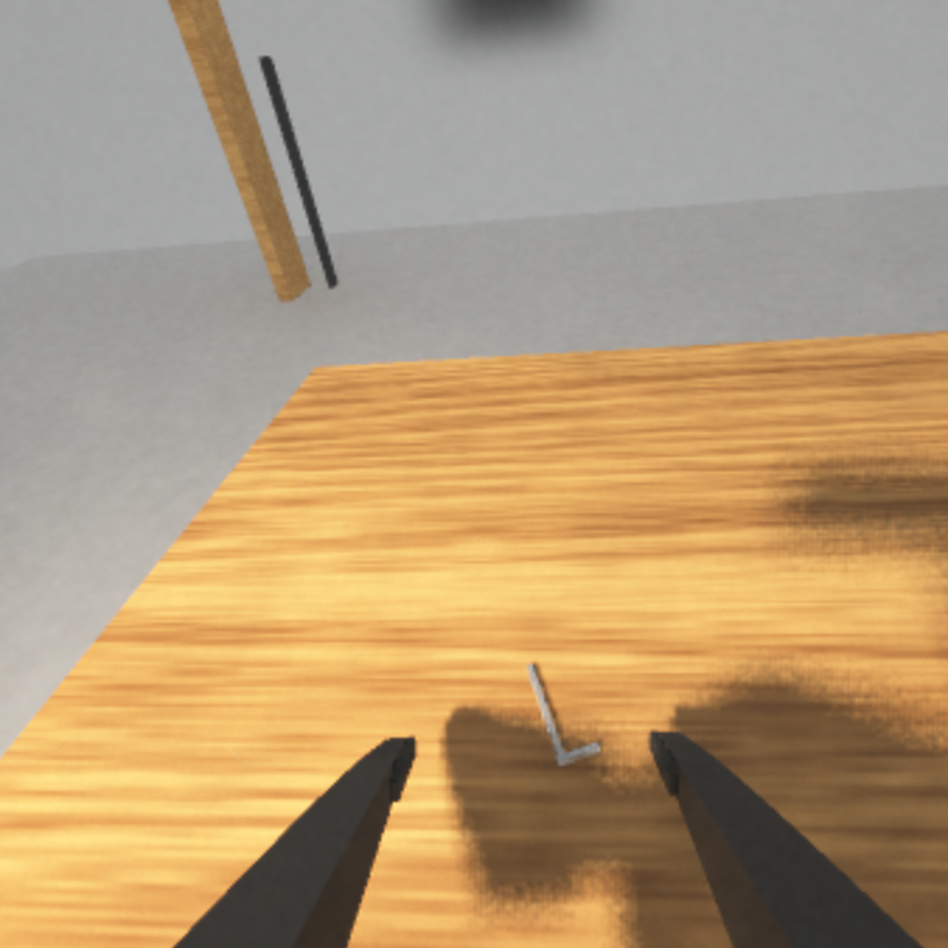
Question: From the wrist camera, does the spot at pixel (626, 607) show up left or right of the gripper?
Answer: right

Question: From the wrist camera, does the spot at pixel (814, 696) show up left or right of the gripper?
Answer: right

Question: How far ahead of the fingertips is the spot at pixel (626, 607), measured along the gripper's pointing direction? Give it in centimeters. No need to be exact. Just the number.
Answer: 6

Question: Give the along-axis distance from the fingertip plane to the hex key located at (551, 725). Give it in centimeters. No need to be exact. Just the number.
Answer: 2

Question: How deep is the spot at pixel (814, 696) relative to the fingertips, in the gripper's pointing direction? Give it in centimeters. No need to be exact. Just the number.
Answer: 2

